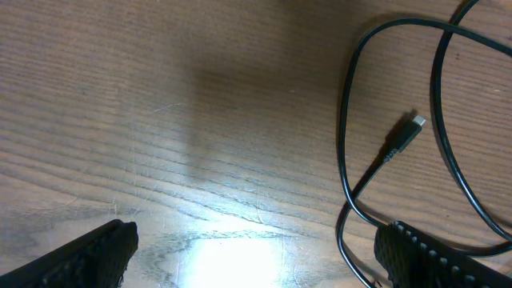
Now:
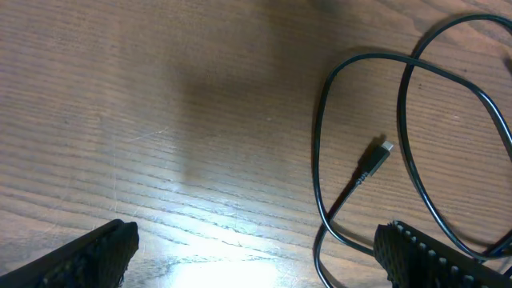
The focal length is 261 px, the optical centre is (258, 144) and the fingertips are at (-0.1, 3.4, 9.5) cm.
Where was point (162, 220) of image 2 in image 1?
[182, 195]
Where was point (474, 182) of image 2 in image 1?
out of view
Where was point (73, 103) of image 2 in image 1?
[90, 74]
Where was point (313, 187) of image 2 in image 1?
[338, 164]
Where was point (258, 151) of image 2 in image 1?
[280, 125]
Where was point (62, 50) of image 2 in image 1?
[78, 17]
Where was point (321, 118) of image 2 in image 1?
[348, 91]
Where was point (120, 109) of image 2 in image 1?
[138, 80]
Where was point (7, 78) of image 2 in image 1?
[25, 47]
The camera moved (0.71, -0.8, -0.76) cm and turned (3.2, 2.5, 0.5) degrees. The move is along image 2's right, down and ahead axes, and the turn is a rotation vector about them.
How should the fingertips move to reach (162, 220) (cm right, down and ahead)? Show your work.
Match in image 1: (182, 195)
Lens distortion: small
Corrected for the turn = (182, 195) rotated by (-3.2, -2.5, -0.5) degrees = (169, 212)
Shift in y = 212 − 220 = -8 px, too small to triangulate
Estimated depth ≈ 17.7 cm
Right of the camera = (x − centre x) × depth ÷ focal length = (162 − 258) × 17.7 ÷ 261 = -6.5 cm
Down from the camera = (y − centre y) × depth ÷ focal length = (220 − 144) × 17.7 ÷ 261 = 5.2 cm
From the fingertips = (right, down, depth) − fingertips = (-6.5, 5.2, 17.7) − (-0.1, 3.4, 9.5) = (-6.4, 1.8, 8.2) cm
Is that point where the fingertips would close? no
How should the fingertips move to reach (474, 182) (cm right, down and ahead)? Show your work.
Match in image 1: out of view, so can't triangulate
Estimated depth ≈ 20.0 cm
Right of the camera ≈ 16.9 cm
Down from the camera ≈ 2.9 cm
From the fingertips = (right, down, depth) − fingertips = (16.9, 2.9, 20.0) − (-0.1, 3.4, 9.5) = (17.0, -0.5, 10.5) cm
Is that point where the fingertips would close? no
